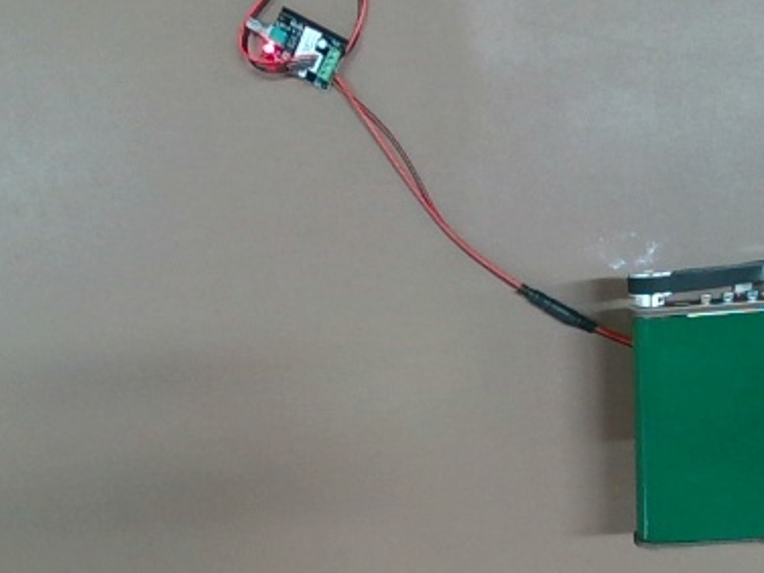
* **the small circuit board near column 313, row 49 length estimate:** 2 inches.
